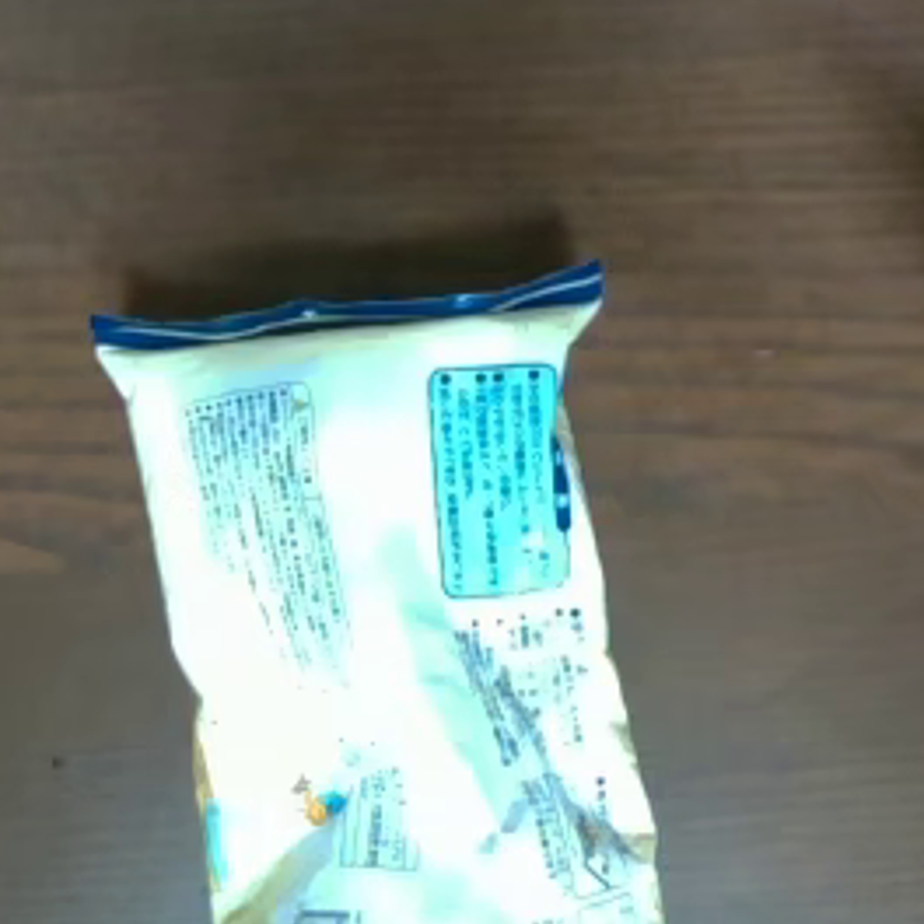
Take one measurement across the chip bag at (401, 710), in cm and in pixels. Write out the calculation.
Physical span: about 10.8 cm
Edges: (198, 738), (618, 682)
Span in the image = sqrt((618 - 198)^2 + (738 - 682)^2) = 424 px
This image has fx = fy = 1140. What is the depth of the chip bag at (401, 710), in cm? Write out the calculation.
Depth = focal length * physical span / span in the image = 1140 * 10.8 / 424 = 29.0 cm
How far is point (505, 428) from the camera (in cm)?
28.9
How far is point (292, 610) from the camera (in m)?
0.28
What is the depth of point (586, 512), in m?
0.32
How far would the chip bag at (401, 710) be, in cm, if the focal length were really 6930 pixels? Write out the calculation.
Depth = focal length * physical span / span in the image = 6930 * 10.8 / 424 = 176.5 cm
